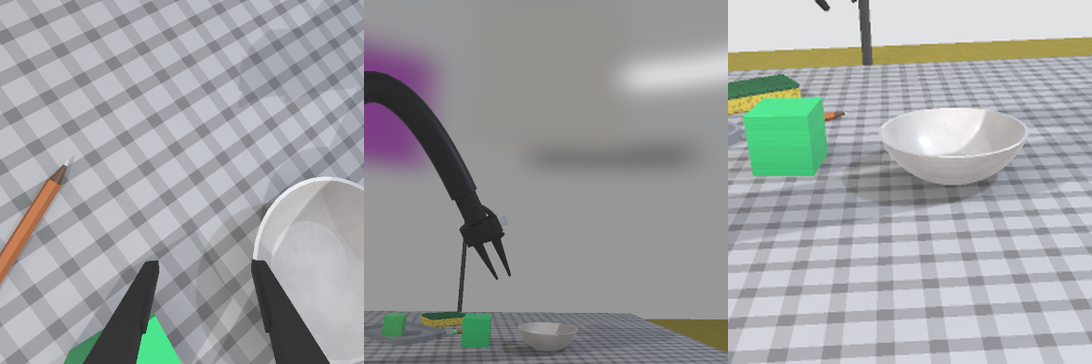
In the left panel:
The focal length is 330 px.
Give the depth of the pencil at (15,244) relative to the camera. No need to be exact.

about 23 cm

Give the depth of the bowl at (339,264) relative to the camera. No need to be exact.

about 28 cm

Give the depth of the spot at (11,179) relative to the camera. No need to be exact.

about 25 cm

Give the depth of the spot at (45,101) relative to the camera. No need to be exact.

about 26 cm

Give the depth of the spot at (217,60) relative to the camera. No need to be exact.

about 30 cm

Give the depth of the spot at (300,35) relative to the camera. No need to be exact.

about 32 cm

